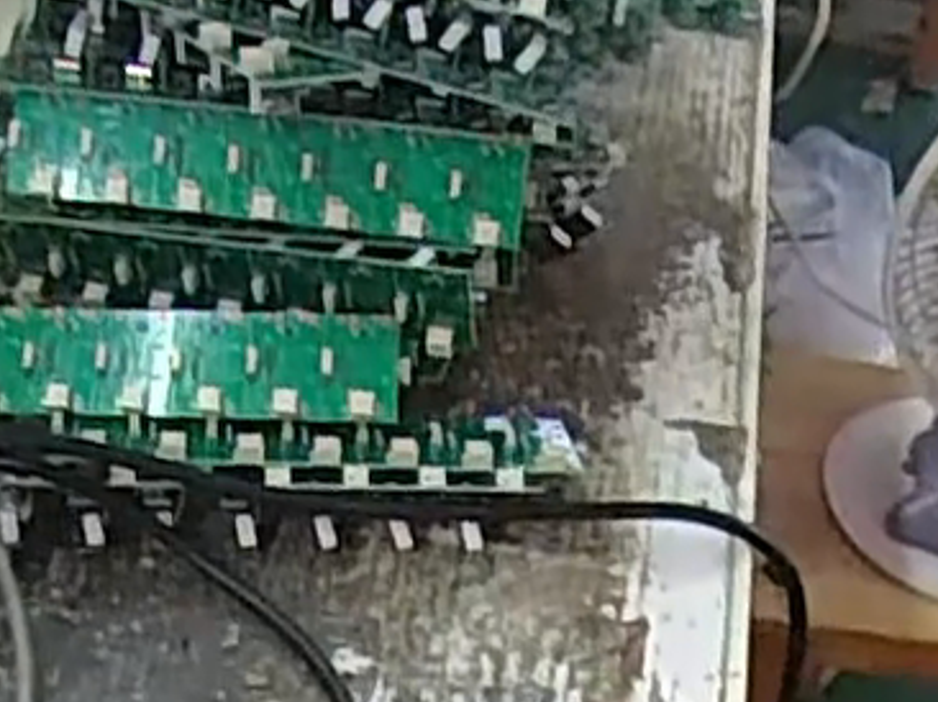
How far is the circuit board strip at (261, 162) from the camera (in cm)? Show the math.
Opposite edges: (2, 135), (527, 201)
Real span ≈ 14.2 cm
Apparent span = sqrt((527 - 2)^2 + (201 - 135)^2) = 529 px
Focal length ≈ 1620 px
Depth = focal length * real span / apparent span = 1620 * 14.2 / 529 = 43.5 cm
